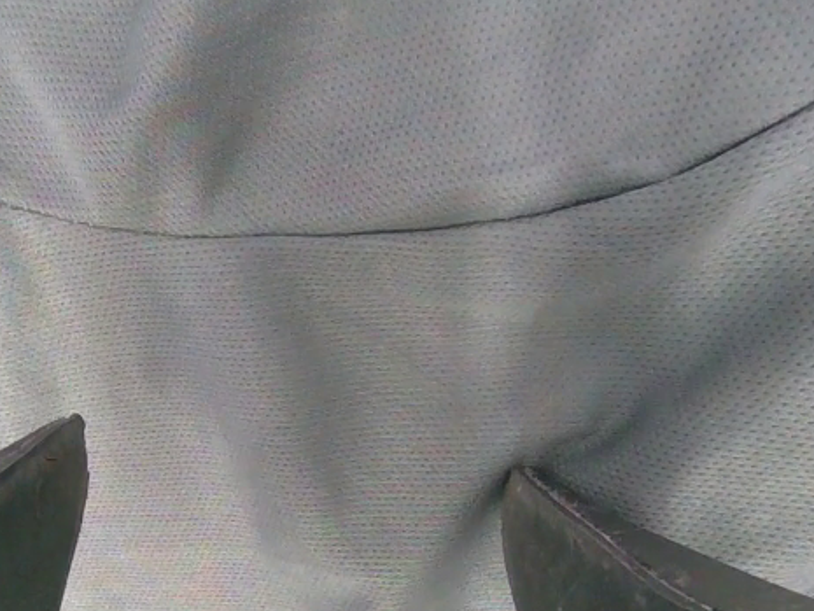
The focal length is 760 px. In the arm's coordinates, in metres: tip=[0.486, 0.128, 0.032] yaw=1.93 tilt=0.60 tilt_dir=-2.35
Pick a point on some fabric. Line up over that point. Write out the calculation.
Fabric: at (289, 372)
Going straight down, the gripper lands at: (301, 453)
Error right in the picture ≈ -0.003 m
Error up in the picture ≈ 0.018 m
Picture right, in the arm's axes = (cos(yaw), sin(yaw)) = (cos(1.93), sin(1.93)) = (-0.352, 0.936)
Picture up, in the arm's axes = (-sin(yaw), cos(yaw)) = (-0.936, -0.352)
Move = error right × picture right + error up × picture up = -0.003 × (-0.352, 0.936) + 0.018 × (-0.936, -0.352) = (-0.016, -0.009) m
Target = tip + move = (0.486, 0.128) + (-0.016, -0.009) = (0.470, 0.119) m
Length of the move = √((-0.016)² + (-0.009)²) = 0.018 m
Lined up before moving (within 0.02 m)? 0.018 < 0.02, so yes
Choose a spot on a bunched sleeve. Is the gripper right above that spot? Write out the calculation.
Bunched sleeve: at (342, 91)
Going straight down, the gripper lands at: (301, 453)
Error right in the picture ≈ 0.007 m
Error up in the picture ≈ 0.071 m
Picture right, in the arm's axes = (cos(yaw), sin(yaw)) = (cos(1.93), sin(1.93)) = (-0.352, 0.936)
Picture up, in the arm's axes = (-sin(yaw), cos(yaw)) = (-0.936, -0.352)
Move = error right × picture right + error up × picture up = 0.007 × (-0.352, 0.936) + 0.071 × (-0.936, -0.352) = (-0.069, -0.018) m
Target = tip + move = (0.486, 0.128) + (-0.069, -0.018) = (0.417, 0.110) m
Length of the move = √((-0.069)² + (-0.018)²) = 0.071 m
Lined up (within 0.02 m)? 0.071 ≥ 0.02, so no
